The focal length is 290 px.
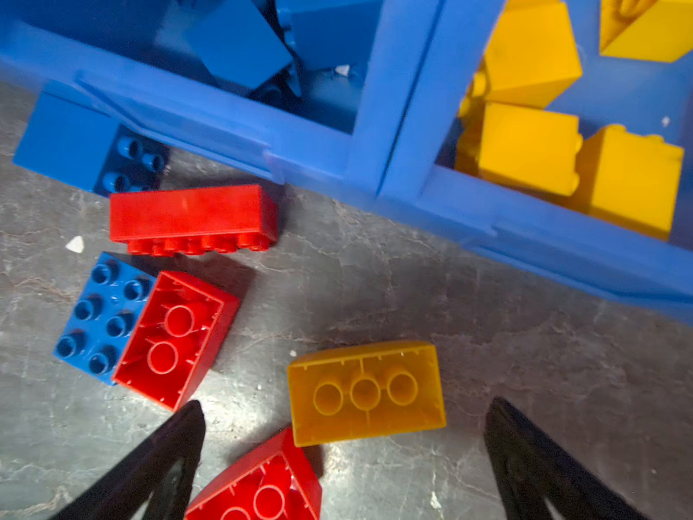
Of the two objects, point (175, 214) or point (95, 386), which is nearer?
point (175, 214)

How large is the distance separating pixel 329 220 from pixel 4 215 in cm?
17.5

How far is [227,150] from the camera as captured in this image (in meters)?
0.120

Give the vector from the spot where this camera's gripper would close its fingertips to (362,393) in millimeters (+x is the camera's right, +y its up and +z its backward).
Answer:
(8, -5, -32)

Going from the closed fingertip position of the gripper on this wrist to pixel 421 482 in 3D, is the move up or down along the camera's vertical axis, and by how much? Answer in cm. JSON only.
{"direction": "down", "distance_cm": 5.2}

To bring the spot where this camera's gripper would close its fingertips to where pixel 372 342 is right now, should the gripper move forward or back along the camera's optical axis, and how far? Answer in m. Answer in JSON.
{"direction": "forward", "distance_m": 0.048}

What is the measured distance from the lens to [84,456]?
0.144 metres

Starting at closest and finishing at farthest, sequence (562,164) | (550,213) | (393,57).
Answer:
1. (393,57)
2. (550,213)
3. (562,164)

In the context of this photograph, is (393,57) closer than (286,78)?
Yes

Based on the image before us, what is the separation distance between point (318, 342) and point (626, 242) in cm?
12.5

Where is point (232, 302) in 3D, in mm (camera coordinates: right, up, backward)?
(-53, -18, -136)

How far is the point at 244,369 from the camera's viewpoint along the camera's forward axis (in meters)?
0.148

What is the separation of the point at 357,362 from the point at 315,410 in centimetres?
2.6

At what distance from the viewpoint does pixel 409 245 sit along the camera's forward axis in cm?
15.2

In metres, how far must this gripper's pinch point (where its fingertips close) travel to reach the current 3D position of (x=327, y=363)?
0.033

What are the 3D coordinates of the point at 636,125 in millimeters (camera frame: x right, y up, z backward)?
(151, 66, -153)

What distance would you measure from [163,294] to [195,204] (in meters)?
0.044

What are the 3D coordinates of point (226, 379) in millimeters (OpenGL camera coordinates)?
(-61, -56, -147)

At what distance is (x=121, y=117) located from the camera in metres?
0.120

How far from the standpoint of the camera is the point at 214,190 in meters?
0.123

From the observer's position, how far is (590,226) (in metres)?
0.096

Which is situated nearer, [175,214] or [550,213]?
[550,213]

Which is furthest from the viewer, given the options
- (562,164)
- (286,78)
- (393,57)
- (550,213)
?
(286,78)

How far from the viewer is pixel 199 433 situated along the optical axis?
95mm

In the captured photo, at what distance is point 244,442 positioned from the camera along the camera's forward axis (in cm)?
14.5

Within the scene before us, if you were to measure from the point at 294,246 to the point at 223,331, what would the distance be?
2.04 inches

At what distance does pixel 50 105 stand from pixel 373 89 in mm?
147
